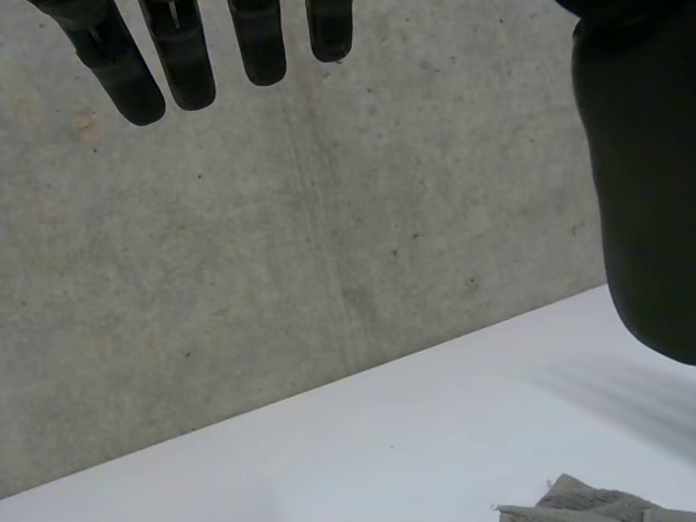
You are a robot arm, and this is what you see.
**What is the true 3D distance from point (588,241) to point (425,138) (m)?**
Approximately 0.34 m.

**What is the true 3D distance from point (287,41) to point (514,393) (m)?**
Approximately 0.51 m.

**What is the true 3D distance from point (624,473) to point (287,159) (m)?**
Approximately 0.50 m.

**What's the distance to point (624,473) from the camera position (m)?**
Approximately 0.42 m.

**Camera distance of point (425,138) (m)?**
Approximately 0.73 m.

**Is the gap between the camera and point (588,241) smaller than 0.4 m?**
No.

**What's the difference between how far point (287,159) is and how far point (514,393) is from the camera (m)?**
Approximately 0.09 m.

